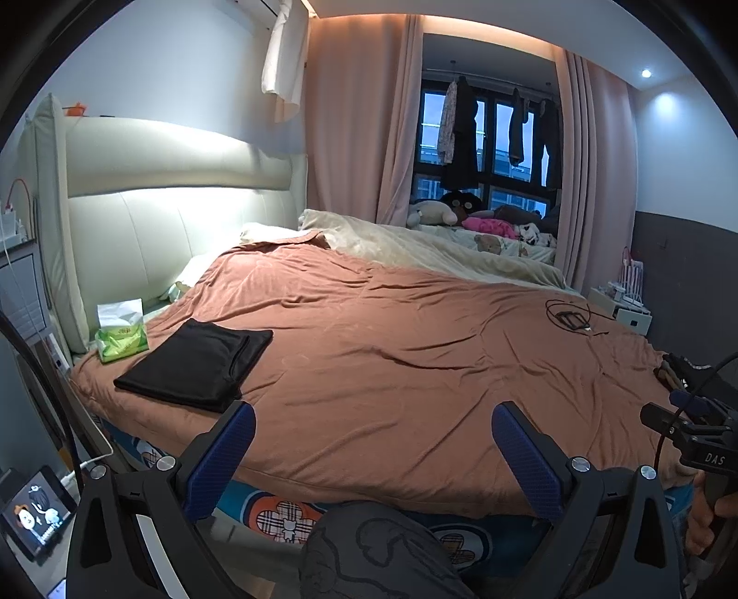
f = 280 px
How far back from point <544, 469> is the rust bedspread located at <415, 369> along the optical axis (inches)? Return JSON.

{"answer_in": 18.8}

I need to know which of the folded black garment located at <196, 364> and point <371, 333> is farther from the camera. Return JSON.

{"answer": "point <371, 333>"}

Hey, which is nearer the camera, point <536, 118> or point <219, 248>? Return JSON.

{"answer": "point <219, 248>"}

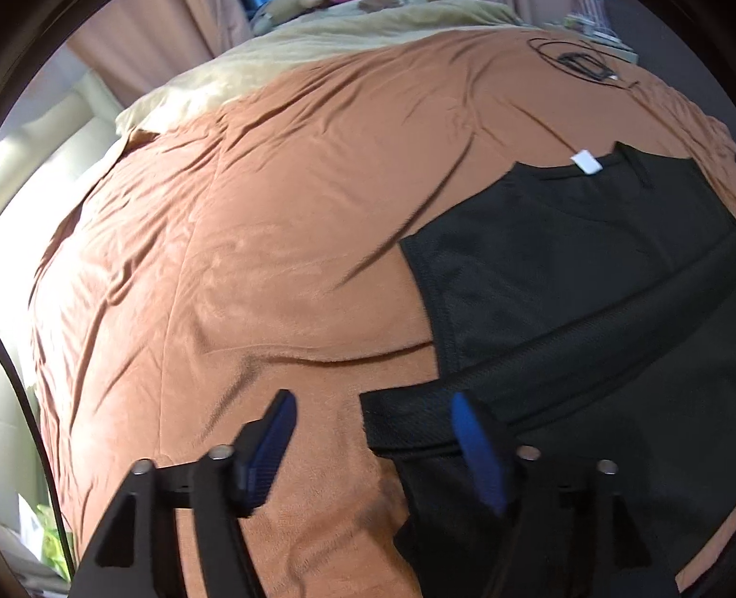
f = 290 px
How far back from point <216, 494> is the white neck tag located at <587, 162> along the optical axis (inches)? Return JSON.

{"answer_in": 6.3}

I need to know which of the brown blanket located at <256, 235> and point <360, 290> is farther from the camera. Return JSON.

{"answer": "brown blanket located at <256, 235>"}

Hey, which is nearer the camera, point <271, 381> or point <481, 183>? Return JSON.

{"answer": "point <271, 381>"}

